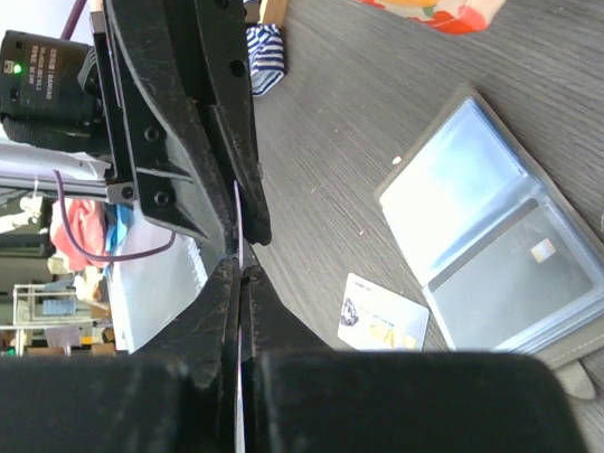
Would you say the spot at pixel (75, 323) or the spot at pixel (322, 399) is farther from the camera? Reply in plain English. The spot at pixel (75, 323) is further away.
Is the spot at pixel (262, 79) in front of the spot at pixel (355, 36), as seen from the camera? No
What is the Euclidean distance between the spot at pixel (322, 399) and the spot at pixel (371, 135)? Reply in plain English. I get 35.9 cm.
